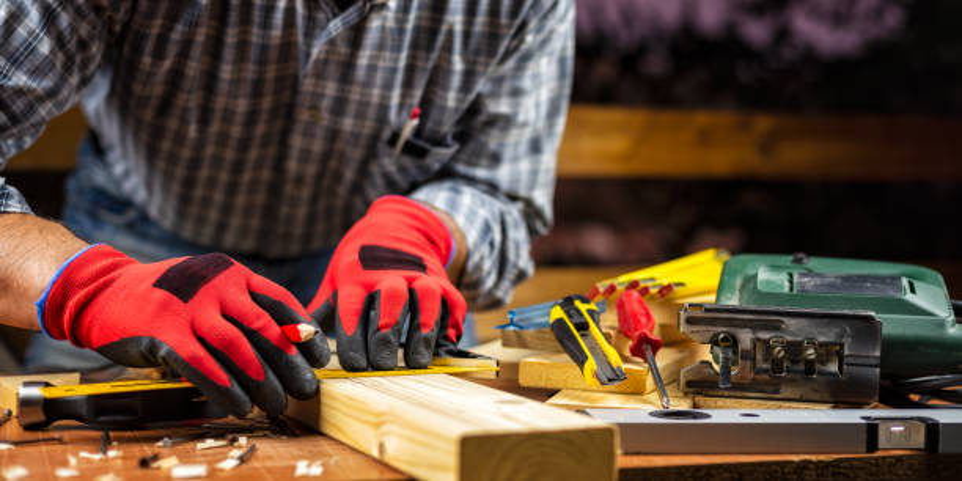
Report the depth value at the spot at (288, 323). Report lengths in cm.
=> approximately 102.2 centimetres
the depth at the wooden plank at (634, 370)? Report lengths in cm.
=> approximately 107.5 centimetres
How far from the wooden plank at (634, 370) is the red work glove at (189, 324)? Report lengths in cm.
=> approximately 33.8 centimetres
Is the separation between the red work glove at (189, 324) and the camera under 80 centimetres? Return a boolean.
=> false
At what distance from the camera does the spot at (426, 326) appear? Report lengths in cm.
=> approximately 109.4 centimetres
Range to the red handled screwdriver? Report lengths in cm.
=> approximately 108.9 centimetres
